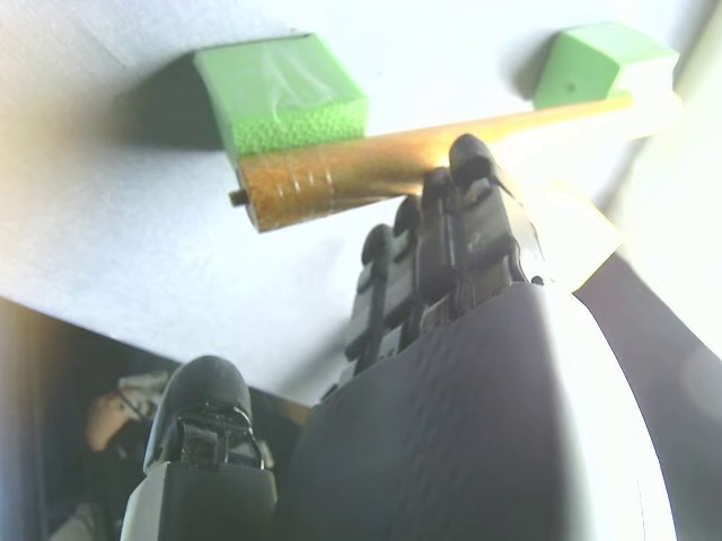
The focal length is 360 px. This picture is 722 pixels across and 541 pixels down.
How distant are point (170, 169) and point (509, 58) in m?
0.182

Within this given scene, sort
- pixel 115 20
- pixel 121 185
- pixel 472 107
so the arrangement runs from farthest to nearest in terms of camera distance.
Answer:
1. pixel 472 107
2. pixel 121 185
3. pixel 115 20

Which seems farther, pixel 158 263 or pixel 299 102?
pixel 158 263

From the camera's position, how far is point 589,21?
0.201 m

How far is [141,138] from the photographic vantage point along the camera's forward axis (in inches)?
5.12

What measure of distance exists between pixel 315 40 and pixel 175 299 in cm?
15.5

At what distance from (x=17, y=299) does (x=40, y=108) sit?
93mm

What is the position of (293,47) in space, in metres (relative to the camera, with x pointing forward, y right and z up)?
(0.124, -0.032, 0.081)

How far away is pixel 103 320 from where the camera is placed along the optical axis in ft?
0.599

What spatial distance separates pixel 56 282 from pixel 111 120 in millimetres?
85

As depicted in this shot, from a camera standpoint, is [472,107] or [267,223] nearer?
[267,223]

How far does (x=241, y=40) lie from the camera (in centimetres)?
12.3

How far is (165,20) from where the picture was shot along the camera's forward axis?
0.354 ft

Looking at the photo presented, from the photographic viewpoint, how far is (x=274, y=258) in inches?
8.52

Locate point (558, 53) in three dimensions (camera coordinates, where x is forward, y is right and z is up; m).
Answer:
(0.200, 0.102, 0.129)

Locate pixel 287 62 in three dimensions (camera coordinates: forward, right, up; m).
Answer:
(0.118, -0.033, 0.072)

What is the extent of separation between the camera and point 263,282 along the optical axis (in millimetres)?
227

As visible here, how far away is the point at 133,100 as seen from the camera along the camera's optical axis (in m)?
0.120

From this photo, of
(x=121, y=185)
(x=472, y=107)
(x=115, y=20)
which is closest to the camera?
(x=115, y=20)

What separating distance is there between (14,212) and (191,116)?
7.4cm

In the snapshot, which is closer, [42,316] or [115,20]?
[115,20]

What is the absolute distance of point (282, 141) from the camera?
0.351 feet

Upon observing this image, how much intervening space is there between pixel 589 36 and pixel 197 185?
0.223 metres
